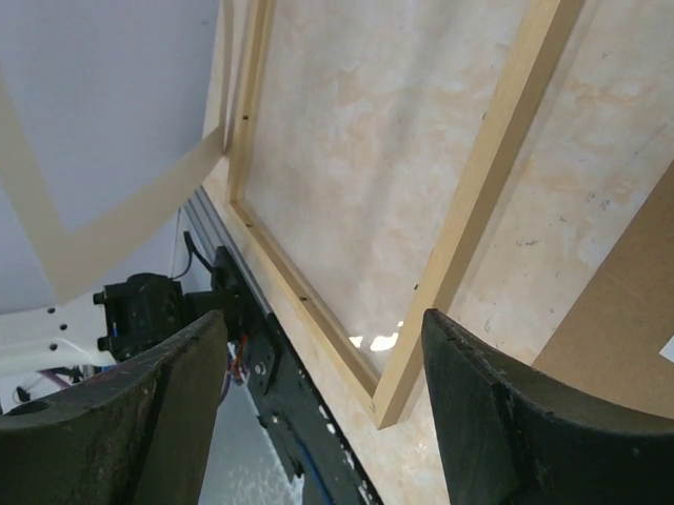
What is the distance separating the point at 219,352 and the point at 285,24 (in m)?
0.37

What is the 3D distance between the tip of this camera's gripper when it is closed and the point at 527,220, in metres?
0.13

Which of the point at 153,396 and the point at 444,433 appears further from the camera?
the point at 444,433

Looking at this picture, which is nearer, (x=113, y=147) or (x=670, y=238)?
(x=670, y=238)

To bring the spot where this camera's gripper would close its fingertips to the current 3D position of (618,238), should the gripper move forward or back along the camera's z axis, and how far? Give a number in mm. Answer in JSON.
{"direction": "forward", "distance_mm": 37}

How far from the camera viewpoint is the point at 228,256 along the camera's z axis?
0.57m

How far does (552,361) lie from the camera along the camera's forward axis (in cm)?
21.3

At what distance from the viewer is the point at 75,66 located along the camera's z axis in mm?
578

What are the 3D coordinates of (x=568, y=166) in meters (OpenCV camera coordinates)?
(0.103, -0.038, 0.202)

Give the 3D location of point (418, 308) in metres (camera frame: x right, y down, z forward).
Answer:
(0.048, 0.033, 0.270)

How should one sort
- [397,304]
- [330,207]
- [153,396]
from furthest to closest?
1. [330,207]
2. [397,304]
3. [153,396]

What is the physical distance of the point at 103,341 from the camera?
0.43m

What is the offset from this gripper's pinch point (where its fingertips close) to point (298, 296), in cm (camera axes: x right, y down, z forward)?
(-3.0, 1.7, 25.3)

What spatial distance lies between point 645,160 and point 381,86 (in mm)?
177

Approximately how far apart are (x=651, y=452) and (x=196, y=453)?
100mm

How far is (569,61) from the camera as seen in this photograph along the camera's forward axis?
19.9cm

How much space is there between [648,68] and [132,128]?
646 millimetres

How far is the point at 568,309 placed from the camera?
0.675ft

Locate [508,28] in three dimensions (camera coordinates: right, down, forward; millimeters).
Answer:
(84, -110, 224)

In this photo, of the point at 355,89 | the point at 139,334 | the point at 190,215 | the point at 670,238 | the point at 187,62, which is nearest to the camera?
the point at 670,238

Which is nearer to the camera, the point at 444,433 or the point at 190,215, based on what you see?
the point at 444,433

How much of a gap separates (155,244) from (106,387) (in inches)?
29.68

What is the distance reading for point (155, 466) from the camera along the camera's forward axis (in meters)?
0.09

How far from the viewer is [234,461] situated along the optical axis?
59.8 centimetres

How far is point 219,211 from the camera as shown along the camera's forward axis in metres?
0.61

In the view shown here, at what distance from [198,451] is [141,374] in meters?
0.04

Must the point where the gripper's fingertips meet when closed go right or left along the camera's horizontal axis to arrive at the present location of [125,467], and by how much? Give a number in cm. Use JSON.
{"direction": "left", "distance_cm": 3.1}
